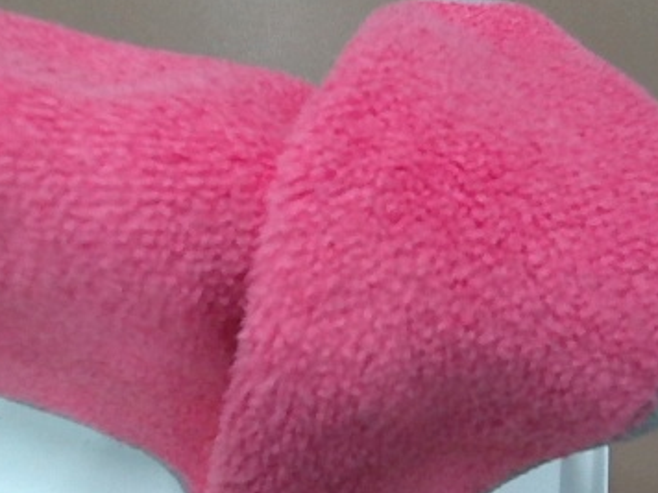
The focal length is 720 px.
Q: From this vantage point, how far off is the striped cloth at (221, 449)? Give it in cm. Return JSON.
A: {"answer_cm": null}
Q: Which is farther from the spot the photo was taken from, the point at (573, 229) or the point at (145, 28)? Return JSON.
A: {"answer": "point at (145, 28)"}
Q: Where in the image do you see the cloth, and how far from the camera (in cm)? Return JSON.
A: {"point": [379, 322], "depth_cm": 9.5}
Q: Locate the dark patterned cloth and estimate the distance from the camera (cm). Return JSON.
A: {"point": null, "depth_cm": null}
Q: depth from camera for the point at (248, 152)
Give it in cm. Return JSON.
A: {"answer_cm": 10.3}
